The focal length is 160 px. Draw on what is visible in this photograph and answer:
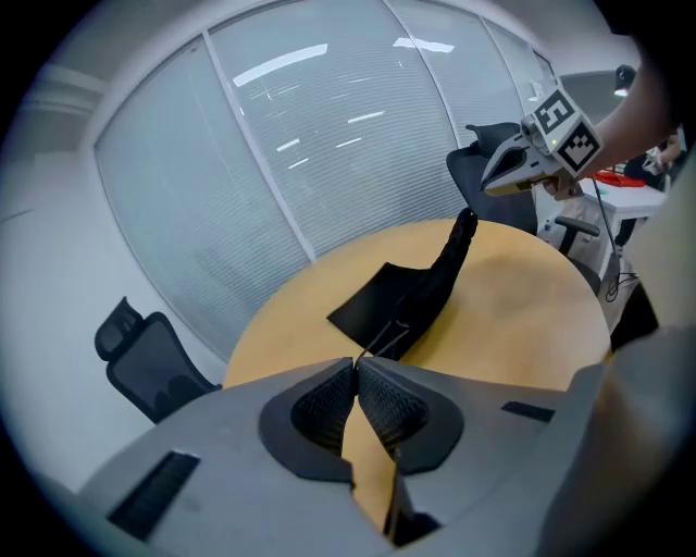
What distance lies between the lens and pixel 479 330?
8.83 inches

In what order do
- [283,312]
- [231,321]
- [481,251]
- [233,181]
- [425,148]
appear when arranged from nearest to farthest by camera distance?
[481,251] < [283,312] < [233,181] < [425,148] < [231,321]

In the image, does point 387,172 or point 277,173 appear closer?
point 277,173

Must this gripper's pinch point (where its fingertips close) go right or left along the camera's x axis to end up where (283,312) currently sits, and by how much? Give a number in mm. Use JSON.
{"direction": "left", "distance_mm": 241}

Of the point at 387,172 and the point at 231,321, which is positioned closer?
the point at 387,172

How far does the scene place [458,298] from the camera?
0.293 m

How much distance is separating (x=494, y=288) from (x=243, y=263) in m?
1.056

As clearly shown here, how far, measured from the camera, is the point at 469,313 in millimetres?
256

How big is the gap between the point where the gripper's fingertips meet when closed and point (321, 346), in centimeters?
25.9

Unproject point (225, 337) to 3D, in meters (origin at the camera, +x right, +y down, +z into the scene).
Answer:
(-0.926, 0.440, 1.002)

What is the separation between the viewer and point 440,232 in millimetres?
565

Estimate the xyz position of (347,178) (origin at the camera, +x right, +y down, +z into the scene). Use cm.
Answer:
(-1.9, -50.2, 75.5)

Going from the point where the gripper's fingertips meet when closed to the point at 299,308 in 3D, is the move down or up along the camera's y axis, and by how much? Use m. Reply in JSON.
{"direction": "down", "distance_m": 0.045}

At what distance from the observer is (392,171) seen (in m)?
0.773

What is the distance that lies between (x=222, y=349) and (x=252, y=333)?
37.10 inches

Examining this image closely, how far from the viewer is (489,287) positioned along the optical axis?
0.278 metres

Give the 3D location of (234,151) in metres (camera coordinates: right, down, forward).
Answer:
(-0.561, -0.610, 0.573)

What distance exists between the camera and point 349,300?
1.437 feet

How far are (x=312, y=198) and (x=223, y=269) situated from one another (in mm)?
645

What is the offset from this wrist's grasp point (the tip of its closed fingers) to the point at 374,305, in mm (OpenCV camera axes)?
(47, 10, 272)

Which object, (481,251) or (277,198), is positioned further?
(277,198)

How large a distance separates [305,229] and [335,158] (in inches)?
15.37

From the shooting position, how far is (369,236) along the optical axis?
0.840 meters

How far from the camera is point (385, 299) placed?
0.382m

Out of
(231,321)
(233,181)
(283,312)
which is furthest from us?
(231,321)

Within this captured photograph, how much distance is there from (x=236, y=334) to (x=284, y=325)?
0.869 meters

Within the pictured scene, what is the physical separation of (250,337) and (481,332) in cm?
61.9
